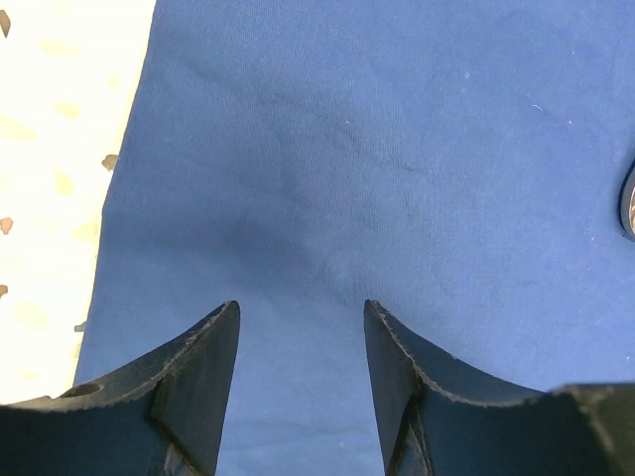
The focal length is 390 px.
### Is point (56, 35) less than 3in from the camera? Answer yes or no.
No.

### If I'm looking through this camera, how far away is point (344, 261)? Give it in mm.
207mm.

